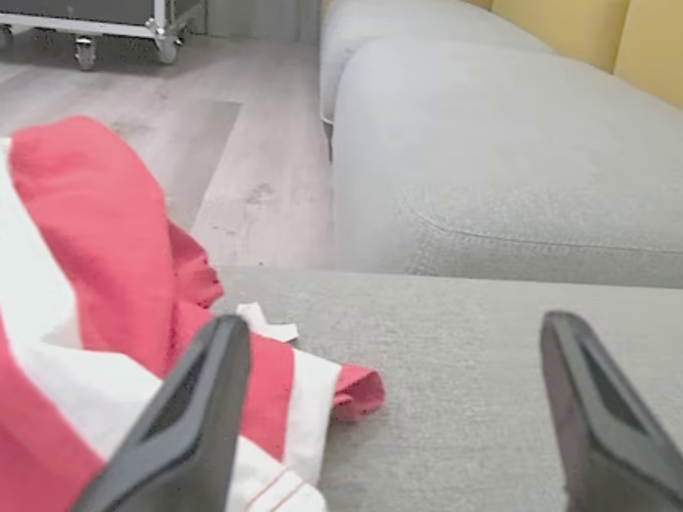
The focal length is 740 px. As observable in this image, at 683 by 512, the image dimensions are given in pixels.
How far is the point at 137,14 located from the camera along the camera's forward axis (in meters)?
2.466

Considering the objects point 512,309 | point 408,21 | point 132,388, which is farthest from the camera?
point 408,21

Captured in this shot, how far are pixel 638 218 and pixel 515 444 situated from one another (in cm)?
45.1

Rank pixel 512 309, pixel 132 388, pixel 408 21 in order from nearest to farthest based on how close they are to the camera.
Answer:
pixel 132 388, pixel 512 309, pixel 408 21

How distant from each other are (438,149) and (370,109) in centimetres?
28.0

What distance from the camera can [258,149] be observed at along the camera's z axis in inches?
74.89

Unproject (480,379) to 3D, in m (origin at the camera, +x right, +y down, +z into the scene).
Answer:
(0.062, 0.055, 0.325)

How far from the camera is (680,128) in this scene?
1006mm

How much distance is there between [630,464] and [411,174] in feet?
2.227

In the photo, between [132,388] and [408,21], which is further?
[408,21]

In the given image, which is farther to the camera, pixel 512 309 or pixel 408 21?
pixel 408 21

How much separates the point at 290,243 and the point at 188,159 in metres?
0.527

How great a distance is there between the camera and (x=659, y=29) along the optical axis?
1419mm

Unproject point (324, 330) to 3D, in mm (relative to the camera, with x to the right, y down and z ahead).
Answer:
(-7, 37, 361)

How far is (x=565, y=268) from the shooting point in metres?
0.646

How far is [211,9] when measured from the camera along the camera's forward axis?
3.510m

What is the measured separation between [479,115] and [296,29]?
2829mm

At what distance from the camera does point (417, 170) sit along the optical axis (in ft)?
2.460

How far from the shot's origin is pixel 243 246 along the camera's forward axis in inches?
53.14

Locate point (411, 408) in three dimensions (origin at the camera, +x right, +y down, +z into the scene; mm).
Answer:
(29, 62, 300)

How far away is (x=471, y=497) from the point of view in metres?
0.253

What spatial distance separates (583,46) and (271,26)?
6.904 ft
